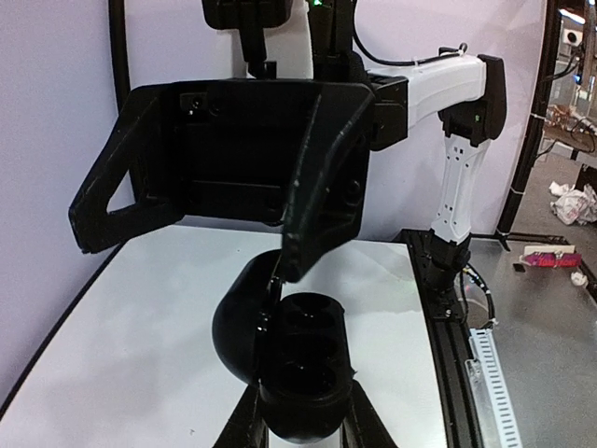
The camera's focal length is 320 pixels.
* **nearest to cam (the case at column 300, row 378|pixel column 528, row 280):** The case at column 300, row 378
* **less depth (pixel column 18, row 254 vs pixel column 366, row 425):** Pixel column 366, row 425
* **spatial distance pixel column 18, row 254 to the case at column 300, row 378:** 619 mm
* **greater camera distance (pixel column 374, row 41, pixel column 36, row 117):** Pixel column 374, row 41
